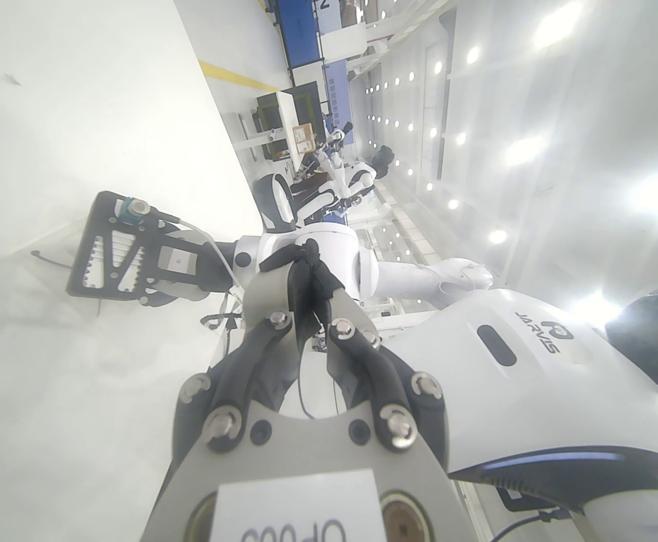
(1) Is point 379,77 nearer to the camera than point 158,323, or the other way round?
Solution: point 158,323
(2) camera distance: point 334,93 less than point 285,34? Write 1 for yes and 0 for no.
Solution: 0
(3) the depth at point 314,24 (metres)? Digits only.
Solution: 4.1
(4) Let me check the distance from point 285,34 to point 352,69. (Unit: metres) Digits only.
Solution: 2.3
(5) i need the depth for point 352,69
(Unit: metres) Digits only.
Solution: 5.7
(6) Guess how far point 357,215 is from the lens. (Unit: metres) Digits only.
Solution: 6.0
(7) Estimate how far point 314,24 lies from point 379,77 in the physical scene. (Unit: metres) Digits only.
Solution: 2.4
